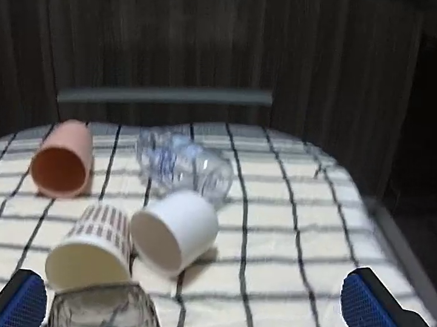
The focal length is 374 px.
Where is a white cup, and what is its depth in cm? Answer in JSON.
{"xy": [176, 232], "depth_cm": 31.8}
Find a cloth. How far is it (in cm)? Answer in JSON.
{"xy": [279, 296], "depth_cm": 32.5}
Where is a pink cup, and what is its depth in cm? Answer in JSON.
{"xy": [61, 164], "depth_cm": 47.1}
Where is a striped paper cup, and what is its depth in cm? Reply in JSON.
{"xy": [91, 257], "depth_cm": 28.7}
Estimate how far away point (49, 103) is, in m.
0.990
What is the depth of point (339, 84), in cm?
96.2
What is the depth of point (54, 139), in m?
0.444
